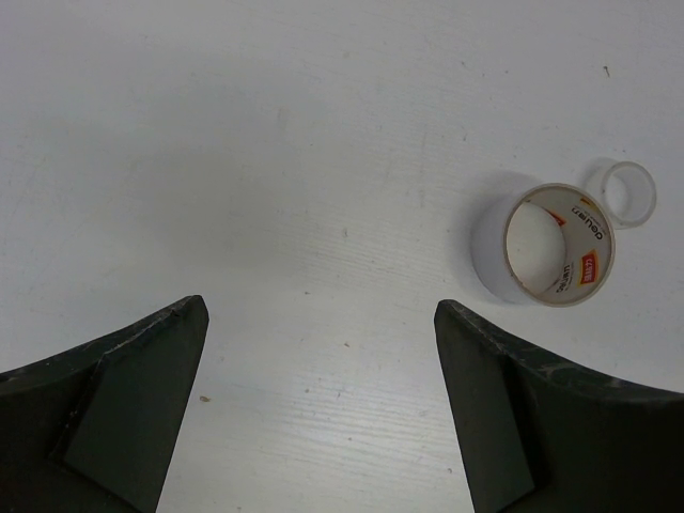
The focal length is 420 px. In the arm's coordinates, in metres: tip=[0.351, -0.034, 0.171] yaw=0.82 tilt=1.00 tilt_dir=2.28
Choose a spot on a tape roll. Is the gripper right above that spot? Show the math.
Tape roll: pixel (490, 248)
Where the gripper would land: (291, 305)
Error right in the image ≈ 0.137 m
Error up in the image ≈ 0.041 m
Image right, in the arm's axes = (cos(yaw), sin(yaw)) = (cos(0.82), sin(0.82)) = (0.682, 0.731)
Image up, in the arm's axes = (-sin(yaw), cos(yaw)) = (-0.731, 0.682)
Move = error right × image right + error up × image up = 0.137 × (0.682, 0.731) + 0.041 × (-0.731, 0.682) = (0.063, 0.128) m
Target = tip + move = (0.351, -0.034) + (0.063, 0.128) = (0.414, 0.094) m
Distance to move = √(0.063² + 0.128²) = 0.143 m
Lined up (within 0.02 m)? 0.143 ≥ 0.02, so no
